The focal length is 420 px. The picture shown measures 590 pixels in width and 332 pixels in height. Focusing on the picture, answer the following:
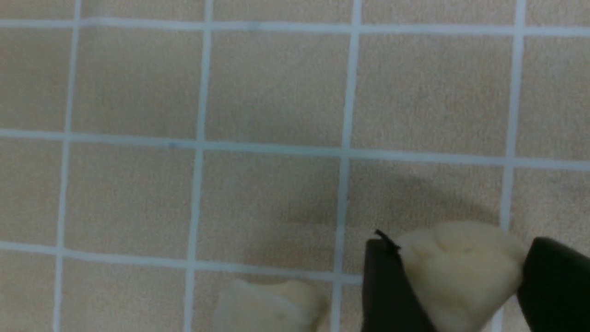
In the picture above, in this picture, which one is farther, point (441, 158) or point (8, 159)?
point (8, 159)

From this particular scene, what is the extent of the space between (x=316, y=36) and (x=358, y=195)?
0.171ft

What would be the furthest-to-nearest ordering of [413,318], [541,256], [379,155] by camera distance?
1. [379,155]
2. [541,256]
3. [413,318]

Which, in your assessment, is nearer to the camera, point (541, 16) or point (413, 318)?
point (413, 318)

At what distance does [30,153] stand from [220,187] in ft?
0.230

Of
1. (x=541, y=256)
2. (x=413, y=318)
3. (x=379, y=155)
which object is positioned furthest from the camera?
(x=379, y=155)

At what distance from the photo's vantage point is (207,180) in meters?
0.137

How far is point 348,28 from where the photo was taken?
131 mm

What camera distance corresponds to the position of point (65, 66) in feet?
0.478

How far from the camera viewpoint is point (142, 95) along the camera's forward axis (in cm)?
14.1

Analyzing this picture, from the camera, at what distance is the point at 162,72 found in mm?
140

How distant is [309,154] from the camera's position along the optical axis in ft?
0.435

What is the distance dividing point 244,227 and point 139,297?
43 millimetres

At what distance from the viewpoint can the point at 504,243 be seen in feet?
0.379

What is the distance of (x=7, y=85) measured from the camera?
0.488ft

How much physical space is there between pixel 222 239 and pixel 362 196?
4.7 cm

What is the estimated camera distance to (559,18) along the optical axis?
0.122 m

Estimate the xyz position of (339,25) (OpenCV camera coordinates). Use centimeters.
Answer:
(1.3, -4.6, 13.2)

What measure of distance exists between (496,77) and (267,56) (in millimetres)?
70

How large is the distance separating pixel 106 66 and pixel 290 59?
0.207 ft

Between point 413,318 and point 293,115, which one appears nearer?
point 413,318

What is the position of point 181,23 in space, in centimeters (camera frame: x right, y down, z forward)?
(-3.8, -4.9, 13.9)

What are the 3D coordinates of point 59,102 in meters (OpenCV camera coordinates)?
(-0.083, -0.024, 0.146)
